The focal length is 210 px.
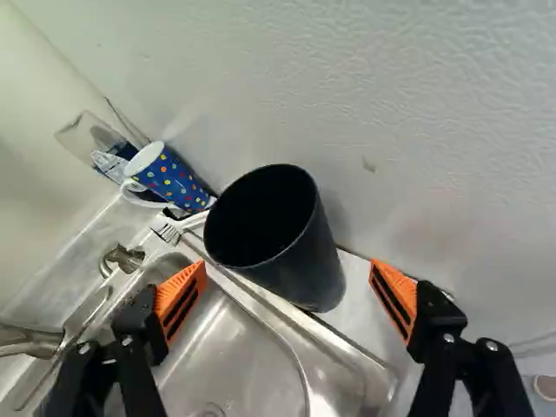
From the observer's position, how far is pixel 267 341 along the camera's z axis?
1.441 feet

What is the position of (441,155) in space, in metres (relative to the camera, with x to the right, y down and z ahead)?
(0.078, -0.030, 0.102)

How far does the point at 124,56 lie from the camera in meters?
0.211

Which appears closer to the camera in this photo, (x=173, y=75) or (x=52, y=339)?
(x=173, y=75)

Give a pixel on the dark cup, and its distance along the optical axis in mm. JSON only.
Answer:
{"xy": [304, 266], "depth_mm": 138}

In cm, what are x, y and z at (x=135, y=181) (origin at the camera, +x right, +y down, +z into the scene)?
(-27.8, -6.6, 38.1)

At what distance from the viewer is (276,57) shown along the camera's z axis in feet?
0.367

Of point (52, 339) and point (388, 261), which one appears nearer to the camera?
point (388, 261)

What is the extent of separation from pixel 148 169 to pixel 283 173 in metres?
0.305

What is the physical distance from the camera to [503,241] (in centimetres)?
12.1

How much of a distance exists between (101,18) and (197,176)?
29.3 cm

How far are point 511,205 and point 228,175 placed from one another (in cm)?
31.0

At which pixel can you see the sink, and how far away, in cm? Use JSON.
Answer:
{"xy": [251, 347], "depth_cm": 45.0}

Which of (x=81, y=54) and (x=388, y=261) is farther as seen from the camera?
(x=81, y=54)

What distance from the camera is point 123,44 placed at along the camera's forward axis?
19.3cm

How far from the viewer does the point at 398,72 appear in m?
0.084

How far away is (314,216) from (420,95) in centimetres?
7.5

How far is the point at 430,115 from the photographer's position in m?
0.090

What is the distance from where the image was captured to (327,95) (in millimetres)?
113
